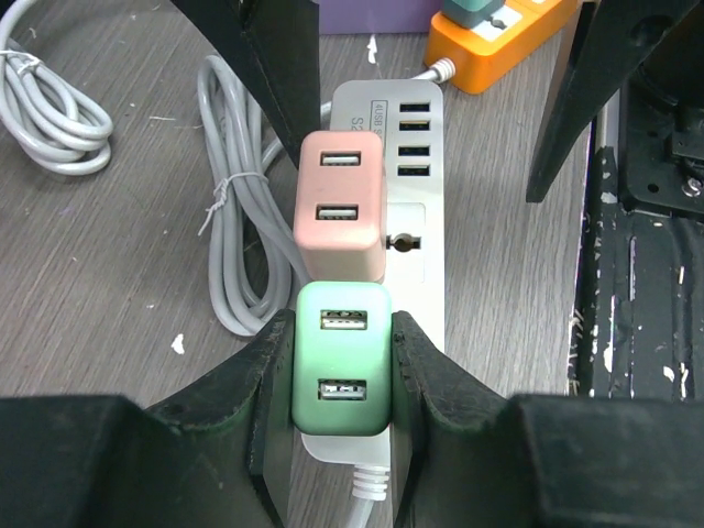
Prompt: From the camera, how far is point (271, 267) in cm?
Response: 24.1 centimetres.

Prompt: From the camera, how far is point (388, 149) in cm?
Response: 19.7 centimetres.

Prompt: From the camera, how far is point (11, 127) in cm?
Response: 25.4 centimetres.

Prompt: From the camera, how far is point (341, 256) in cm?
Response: 13.9 centimetres.

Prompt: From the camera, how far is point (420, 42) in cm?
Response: 33.2 centimetres.

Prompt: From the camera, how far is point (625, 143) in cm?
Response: 28.4 centimetres.

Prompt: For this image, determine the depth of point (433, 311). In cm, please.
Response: 17.1 centimetres.

